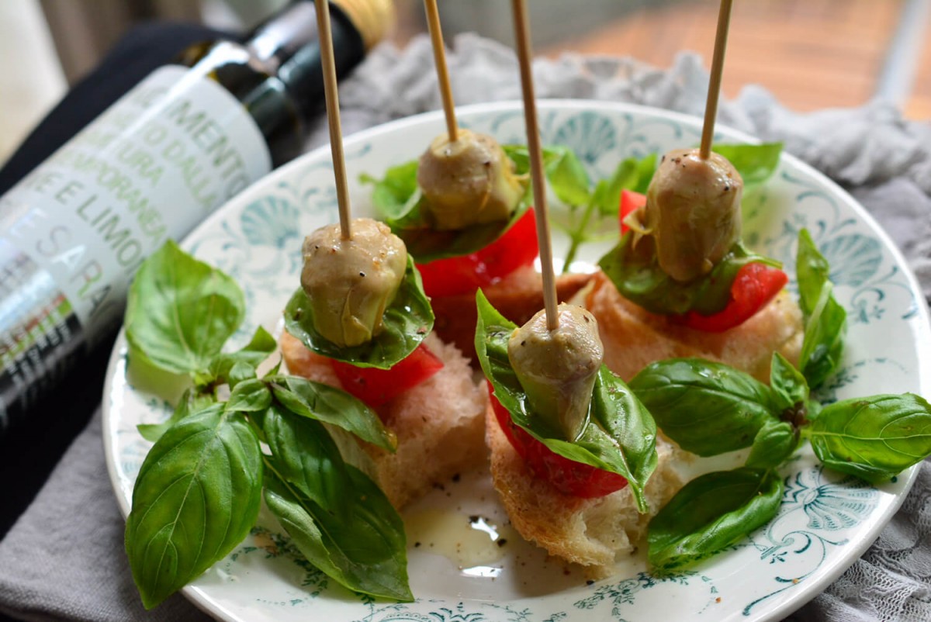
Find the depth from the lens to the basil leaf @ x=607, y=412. Roughly 35.1 cm
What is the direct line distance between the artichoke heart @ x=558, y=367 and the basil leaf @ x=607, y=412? Roughly 2.6 cm
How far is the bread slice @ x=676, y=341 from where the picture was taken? Roughly 40.3 cm
